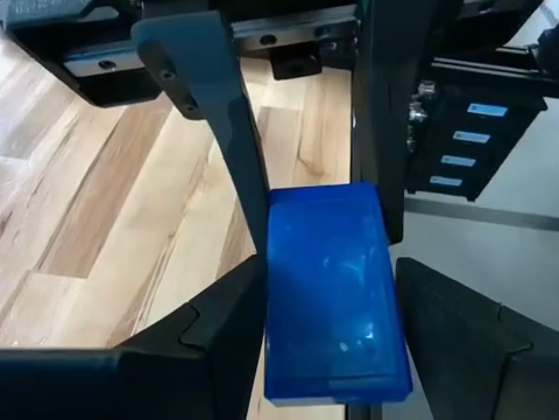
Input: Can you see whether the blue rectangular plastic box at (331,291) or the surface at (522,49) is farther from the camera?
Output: It would be the surface at (522,49).
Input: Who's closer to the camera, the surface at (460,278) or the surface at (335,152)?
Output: The surface at (335,152) is closer.
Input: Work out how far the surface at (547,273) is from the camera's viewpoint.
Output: The surface at (547,273) sits about 128.5 cm away.
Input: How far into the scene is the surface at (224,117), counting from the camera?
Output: Maybe 12.1 cm.
